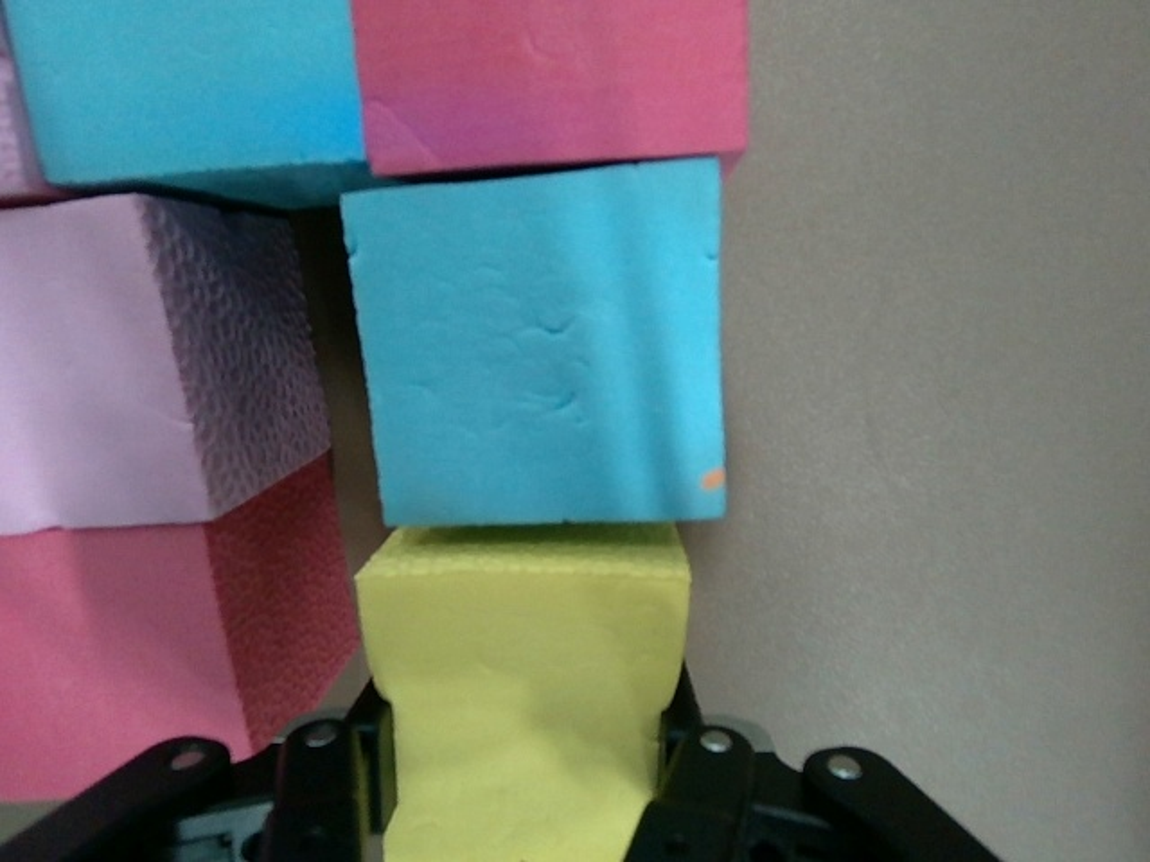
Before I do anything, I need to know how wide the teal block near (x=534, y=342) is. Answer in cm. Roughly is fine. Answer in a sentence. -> It measures about 6 cm.
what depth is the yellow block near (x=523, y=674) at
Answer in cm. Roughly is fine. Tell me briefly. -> Approximately 13 cm.
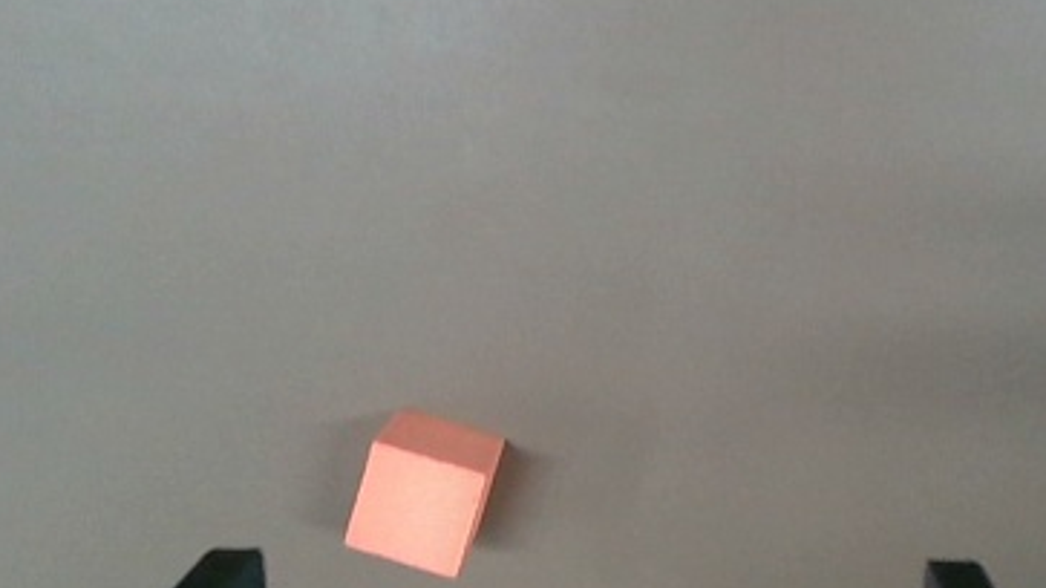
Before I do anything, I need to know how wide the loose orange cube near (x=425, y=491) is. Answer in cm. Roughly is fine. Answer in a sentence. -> It measures about 7 cm.
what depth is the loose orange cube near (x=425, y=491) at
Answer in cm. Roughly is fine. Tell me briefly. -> Approximately 58 cm.
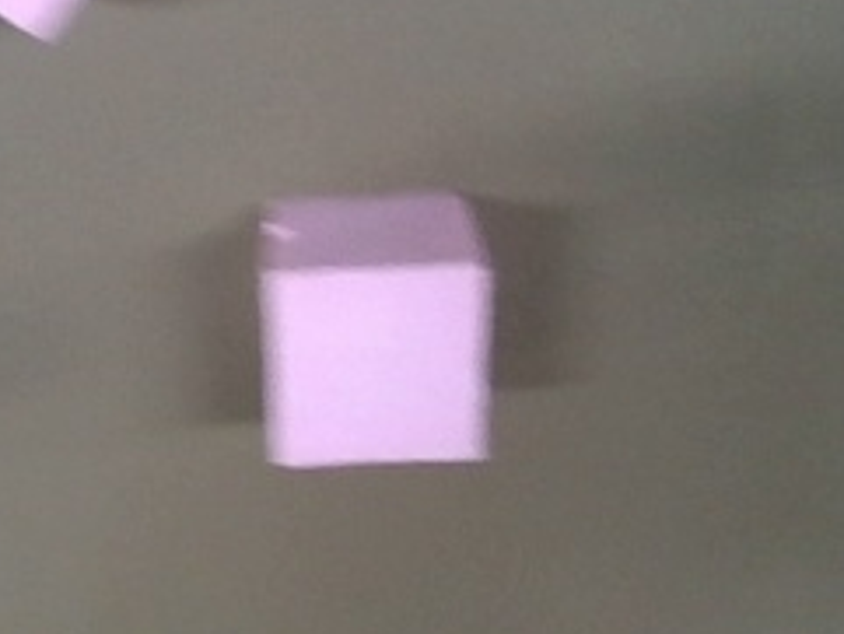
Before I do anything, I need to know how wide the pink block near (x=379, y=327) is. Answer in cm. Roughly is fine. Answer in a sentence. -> It measures about 6 cm.
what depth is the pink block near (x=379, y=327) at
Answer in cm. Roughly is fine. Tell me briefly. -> Approximately 38 cm.
